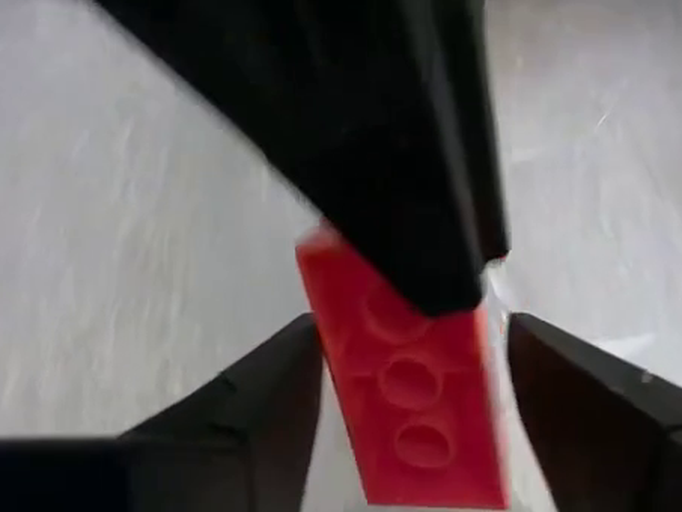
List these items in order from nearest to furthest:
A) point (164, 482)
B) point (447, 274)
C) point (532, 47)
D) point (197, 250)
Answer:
1. point (164, 482)
2. point (447, 274)
3. point (197, 250)
4. point (532, 47)

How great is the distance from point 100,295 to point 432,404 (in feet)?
0.626

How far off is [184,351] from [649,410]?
186mm

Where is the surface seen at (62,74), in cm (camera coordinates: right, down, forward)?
(-17.6, -11.5, 31.3)

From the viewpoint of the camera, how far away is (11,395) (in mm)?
213

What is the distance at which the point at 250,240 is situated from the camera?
233 mm

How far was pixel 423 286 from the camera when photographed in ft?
0.244

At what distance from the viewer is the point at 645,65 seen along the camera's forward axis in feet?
0.812

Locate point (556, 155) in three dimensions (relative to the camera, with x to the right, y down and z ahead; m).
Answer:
(0.105, -0.049, 0.229)

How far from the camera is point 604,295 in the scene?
193mm

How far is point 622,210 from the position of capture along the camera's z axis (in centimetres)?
21.0

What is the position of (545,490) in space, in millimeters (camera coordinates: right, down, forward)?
(72, 82, 164)

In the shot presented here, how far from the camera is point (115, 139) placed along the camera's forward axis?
27.9 cm

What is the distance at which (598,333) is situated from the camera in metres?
0.186

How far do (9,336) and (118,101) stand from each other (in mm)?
146

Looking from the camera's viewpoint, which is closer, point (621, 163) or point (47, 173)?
point (621, 163)

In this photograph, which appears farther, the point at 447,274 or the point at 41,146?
the point at 41,146

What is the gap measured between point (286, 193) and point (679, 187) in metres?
0.184

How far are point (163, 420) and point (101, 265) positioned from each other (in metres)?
0.200

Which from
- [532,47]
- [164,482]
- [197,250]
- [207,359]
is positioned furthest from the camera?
[532,47]

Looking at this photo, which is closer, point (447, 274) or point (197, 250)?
point (447, 274)

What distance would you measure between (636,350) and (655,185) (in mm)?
82

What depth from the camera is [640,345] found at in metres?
0.182
